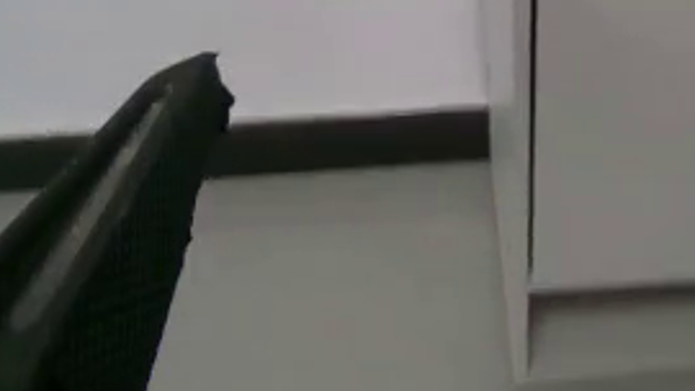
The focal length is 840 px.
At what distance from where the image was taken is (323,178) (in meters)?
0.928

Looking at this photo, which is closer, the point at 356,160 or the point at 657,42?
the point at 657,42

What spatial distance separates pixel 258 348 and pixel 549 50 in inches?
17.80

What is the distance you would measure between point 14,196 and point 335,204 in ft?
1.140

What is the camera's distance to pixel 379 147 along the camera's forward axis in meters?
0.902

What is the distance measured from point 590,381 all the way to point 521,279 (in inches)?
6.89

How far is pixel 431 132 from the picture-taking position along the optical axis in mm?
885

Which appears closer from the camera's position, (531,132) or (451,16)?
(531,132)

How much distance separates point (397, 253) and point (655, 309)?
10.18 inches

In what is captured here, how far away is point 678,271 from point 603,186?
0.412 feet

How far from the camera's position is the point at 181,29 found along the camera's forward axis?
0.816 metres

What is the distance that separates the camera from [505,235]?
2.273 feet

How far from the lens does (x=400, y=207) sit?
889mm

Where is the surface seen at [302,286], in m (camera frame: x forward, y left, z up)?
(0.846, 0.042, -0.088)

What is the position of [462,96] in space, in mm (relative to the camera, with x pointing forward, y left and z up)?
(857, -119, 103)

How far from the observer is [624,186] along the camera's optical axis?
0.554 m

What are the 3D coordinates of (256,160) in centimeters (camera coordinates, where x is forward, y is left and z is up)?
(92.0, 9.6, 3.9)

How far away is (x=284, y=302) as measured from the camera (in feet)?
2.751

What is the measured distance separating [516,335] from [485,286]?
12.2 cm

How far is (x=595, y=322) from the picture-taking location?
2.480 feet
